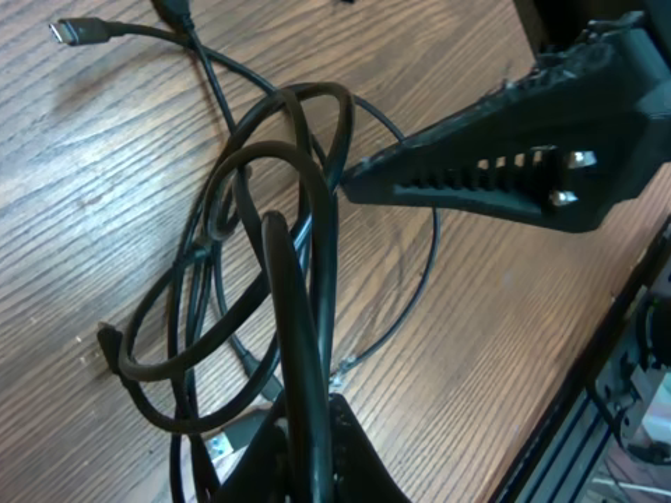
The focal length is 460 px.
Which is closer: point <243, 76>, point <639, 238>?

point <243, 76>

I'd like the distance from the camera to point <386, 436>.

It's roughly 12.1 inches from the lens.

How far does point <53, 256> lie from the point of view of this shot?

8.7 inches, roughly.

Estimate the real-world distance between point <53, 256> and point <380, 417>.

Roughly 8.7 inches in a straight line.

For the log: distance between point <243, 76> and point <612, 45>?

Just about 8.8 inches.

Along the viewing direction, how far away is point <597, 69>?

Depth: 4.0 inches.

What's the camera's distance to point <380, 417>?

Around 12.1 inches.

quick q: point <612, 45> under 1.6 inches from the cam? Yes or no?

No

